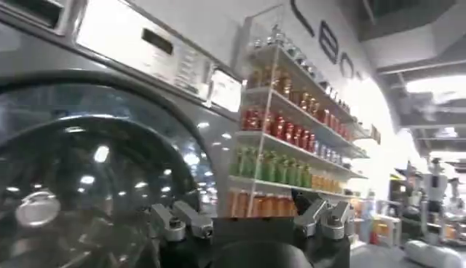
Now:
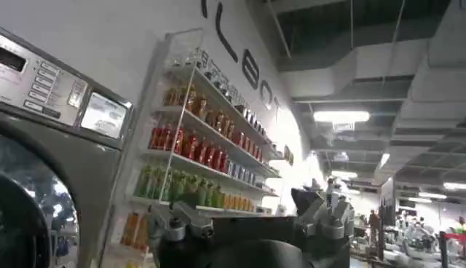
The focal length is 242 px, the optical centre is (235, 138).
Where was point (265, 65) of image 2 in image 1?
[344, 36]
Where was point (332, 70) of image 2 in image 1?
[432, 27]
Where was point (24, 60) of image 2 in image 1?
[172, 44]
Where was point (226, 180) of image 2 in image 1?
[313, 161]
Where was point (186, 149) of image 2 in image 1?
[274, 129]
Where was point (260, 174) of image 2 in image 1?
[346, 154]
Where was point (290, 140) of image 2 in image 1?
[376, 117]
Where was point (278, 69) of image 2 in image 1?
[359, 38]
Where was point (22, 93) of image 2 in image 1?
[173, 73]
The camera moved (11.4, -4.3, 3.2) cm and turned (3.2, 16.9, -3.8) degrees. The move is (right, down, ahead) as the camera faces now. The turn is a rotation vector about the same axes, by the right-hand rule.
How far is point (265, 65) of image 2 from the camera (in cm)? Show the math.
Same point in image 1: (344, 36)
Lens distortion: small
Without the rotation = (344, 36) rotated by (-3.2, -16.9, 3.8) degrees = (270, 64)
Shift in x = 270 - 265 = 5 px, too small to triangulate
Depth by eye: about 411.8 cm
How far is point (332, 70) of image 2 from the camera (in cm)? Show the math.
Same point in image 1: (432, 27)
Lens distortion: small
Without the rotation = (432, 27) rotated by (-3.2, -16.9, 3.8) degrees = (336, 68)
Shift in x = 336 - 332 = 4 px, too small to triangulate
Depth by eye: about 445.1 cm
